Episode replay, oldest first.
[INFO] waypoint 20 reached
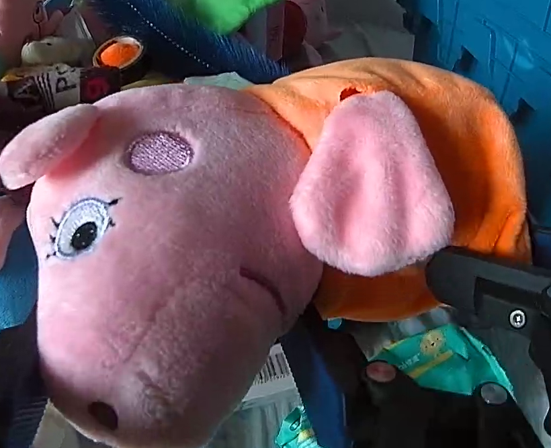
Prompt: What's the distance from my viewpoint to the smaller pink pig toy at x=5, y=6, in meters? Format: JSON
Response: {"estimate_m": 0.260}

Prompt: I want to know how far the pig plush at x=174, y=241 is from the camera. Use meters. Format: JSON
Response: {"estimate_m": 0.084}

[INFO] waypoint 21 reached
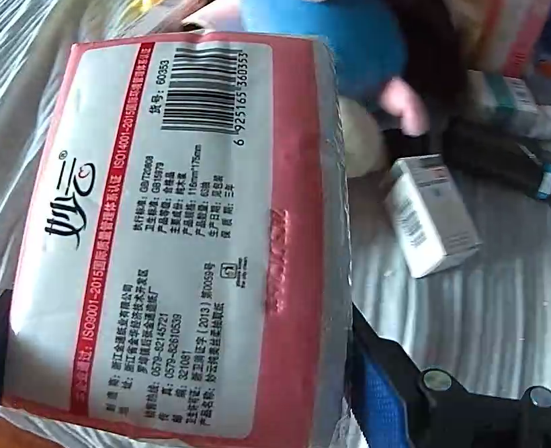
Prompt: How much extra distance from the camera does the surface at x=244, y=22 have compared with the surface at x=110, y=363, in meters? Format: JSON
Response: {"estimate_m": 0.150}

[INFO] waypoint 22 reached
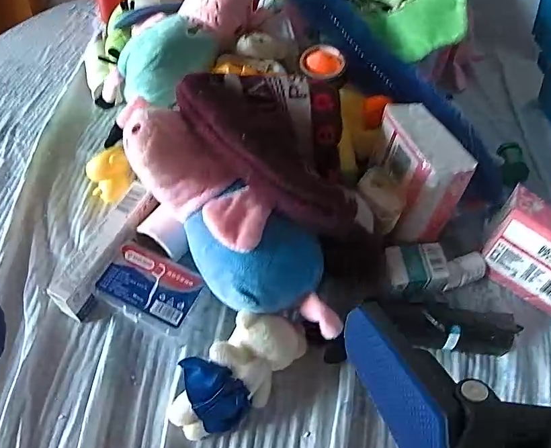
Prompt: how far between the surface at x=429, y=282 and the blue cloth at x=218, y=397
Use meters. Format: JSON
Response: {"estimate_m": 0.193}

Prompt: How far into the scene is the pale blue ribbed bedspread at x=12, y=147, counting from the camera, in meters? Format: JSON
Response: {"estimate_m": 0.422}

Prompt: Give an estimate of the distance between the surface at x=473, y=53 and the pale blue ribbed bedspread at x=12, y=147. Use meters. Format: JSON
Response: {"estimate_m": 0.713}

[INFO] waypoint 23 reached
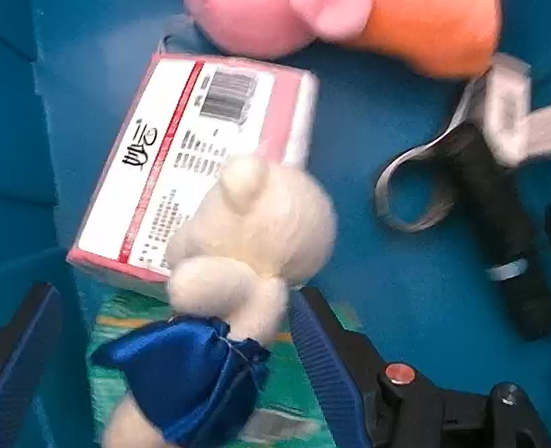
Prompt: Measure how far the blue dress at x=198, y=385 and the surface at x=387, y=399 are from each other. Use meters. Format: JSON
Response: {"estimate_m": 0.065}

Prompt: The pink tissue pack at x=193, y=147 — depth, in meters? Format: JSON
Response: {"estimate_m": 0.180}

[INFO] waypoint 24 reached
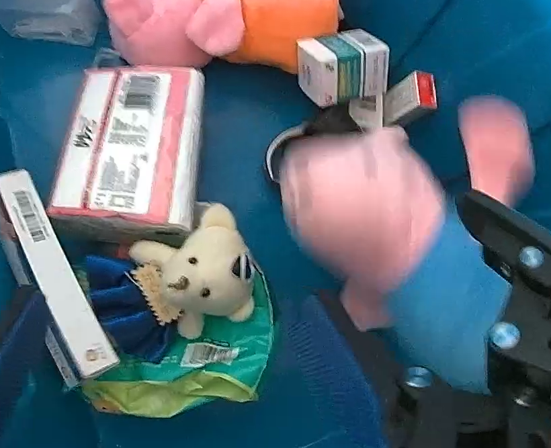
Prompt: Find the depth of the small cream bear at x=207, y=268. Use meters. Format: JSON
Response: {"estimate_m": 0.215}

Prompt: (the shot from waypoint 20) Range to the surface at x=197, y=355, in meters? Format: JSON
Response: {"estimate_m": 0.078}

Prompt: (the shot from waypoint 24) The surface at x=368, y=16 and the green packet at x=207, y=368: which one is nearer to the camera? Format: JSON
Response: {"estimate": "green packet at x=207, y=368"}

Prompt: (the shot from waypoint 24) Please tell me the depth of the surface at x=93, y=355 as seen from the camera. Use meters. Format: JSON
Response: {"estimate_m": 0.209}

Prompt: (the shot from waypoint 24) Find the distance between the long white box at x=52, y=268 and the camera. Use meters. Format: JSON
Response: {"estimate_m": 0.216}

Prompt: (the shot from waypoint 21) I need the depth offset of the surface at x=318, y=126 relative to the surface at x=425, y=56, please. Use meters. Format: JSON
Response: {"estimate_m": -0.134}

